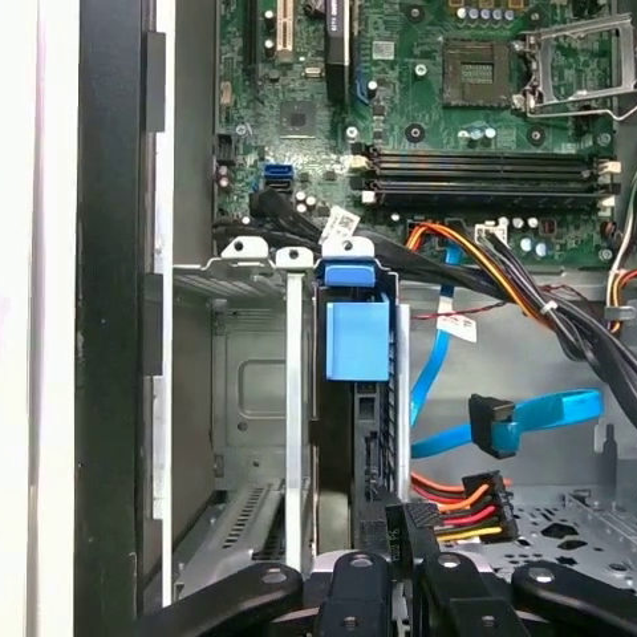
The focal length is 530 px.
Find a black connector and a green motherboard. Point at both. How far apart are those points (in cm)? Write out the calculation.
Black connector: at (502, 498), depth ≈ 18.3 cm
Green motherboard: at (437, 72), depth ≈ 32.1 cm
Gap across the image ≈ 21.5 cm
Depth gap = 32.1 - 18.3 = 13.8 cm
Distance = √(gap across the image² + depth gap²) = √(21.5² + 13.8²) = 25.5 cm
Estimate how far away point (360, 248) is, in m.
0.175
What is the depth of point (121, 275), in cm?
15.7
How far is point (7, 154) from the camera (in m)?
0.329
